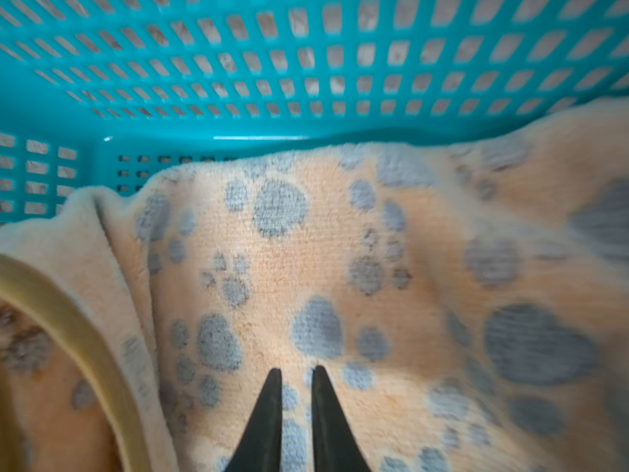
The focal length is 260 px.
Input: Estimate how far the spot at (288, 278) lies from the spot at (557, 125) in the physical scene. A rough figure will do.
Output: 0.12 metres
Input: Can you tell how far the spot at (557, 125) is from the camera? A rough figure will do.
Output: 0.10 metres
Input: please estimate depth for the spot at (394, 273)
A rough figure will do.
Output: 0.11 metres
Input: From this vantage point, how far off is the spot at (192, 17)? A rough figure will do.
Output: 0.08 metres
Input: Next, the distance between the spot at (70, 174) and the spot at (394, 273). A rough figure will do.
Output: 0.20 metres
Input: Can you tell me whether the spot at (215, 248) or the spot at (70, 174) is closer to the camera?
Output: the spot at (215, 248)
Input: At what distance from the camera does the spot at (340, 129) appear? A rough figure will do.
Output: 0.13 metres
